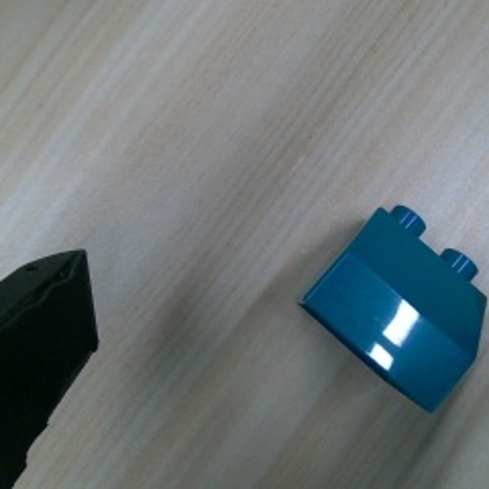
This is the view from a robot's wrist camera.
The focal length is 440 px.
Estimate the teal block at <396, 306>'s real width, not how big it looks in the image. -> Approximately 0.031 m
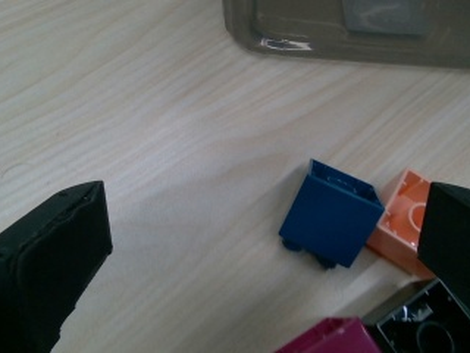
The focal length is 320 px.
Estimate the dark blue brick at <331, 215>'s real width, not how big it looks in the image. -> Approximately 0.032 m
